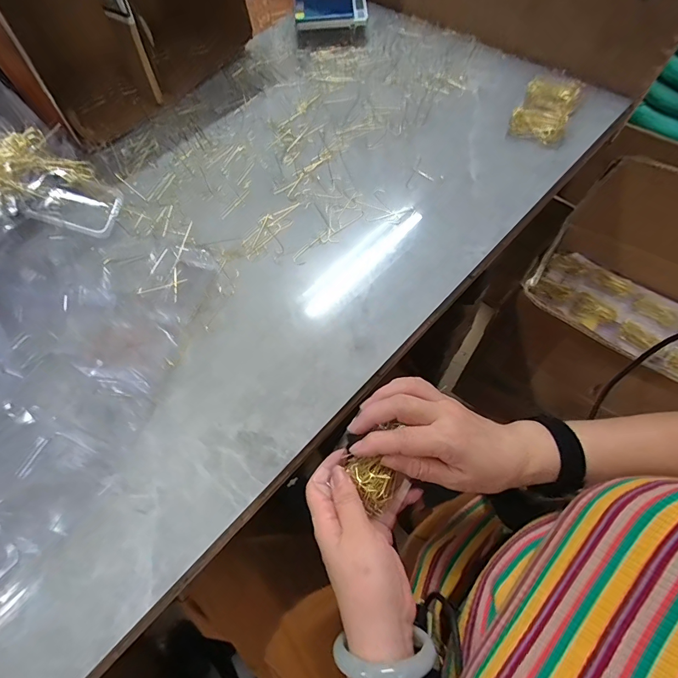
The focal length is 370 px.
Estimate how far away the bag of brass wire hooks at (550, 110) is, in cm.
52.8
